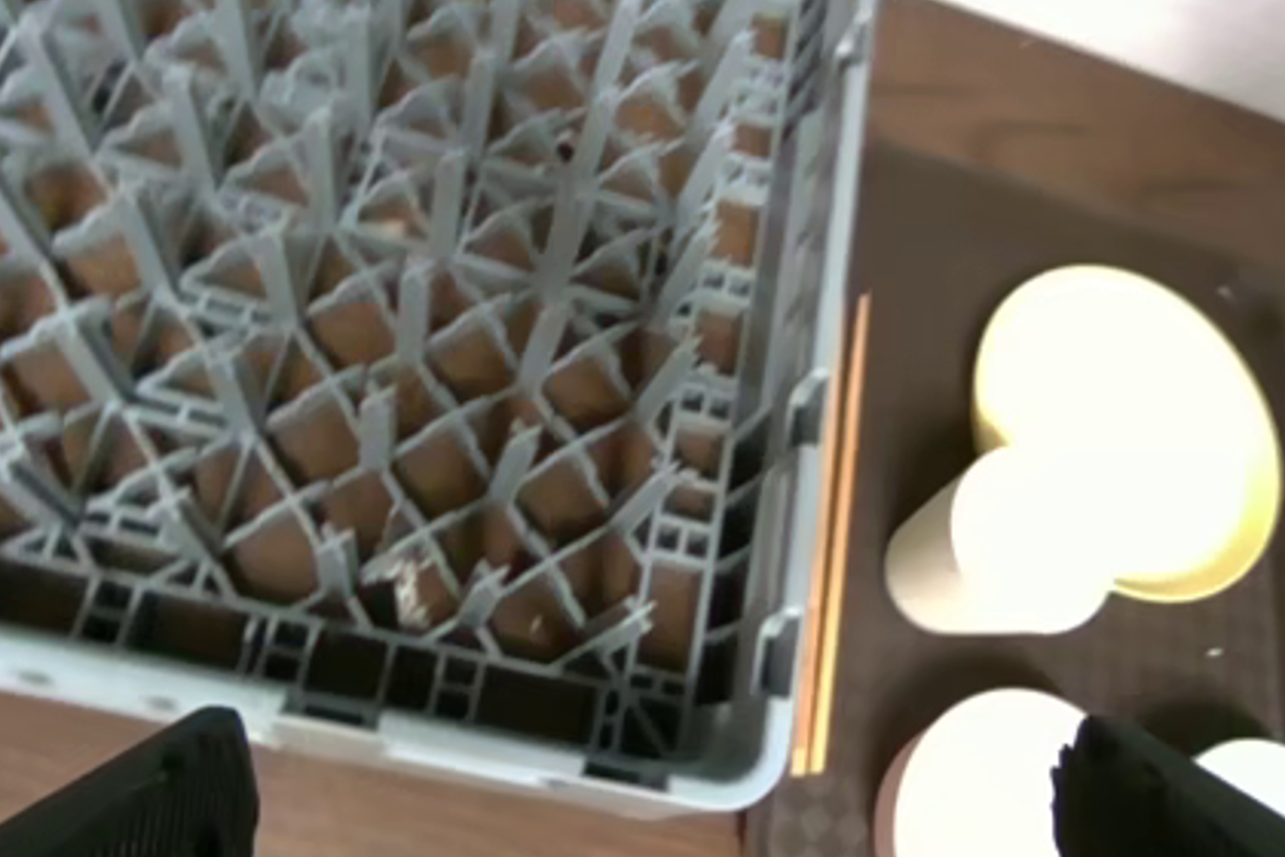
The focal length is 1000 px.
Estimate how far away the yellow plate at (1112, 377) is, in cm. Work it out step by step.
Actual size ≈ 18.6 cm
Opposite edges: (1013, 292), (1255, 556)
Apparent size = √((1255 - 1013)² + (556 - 292)²) = 358 px
Distance from the camera = focal length × actual size / apparent size = 1000 × 18.6 / 358 = 52.0 cm
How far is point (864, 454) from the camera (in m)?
0.493
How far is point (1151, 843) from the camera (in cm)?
7.9
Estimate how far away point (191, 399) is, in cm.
40.5
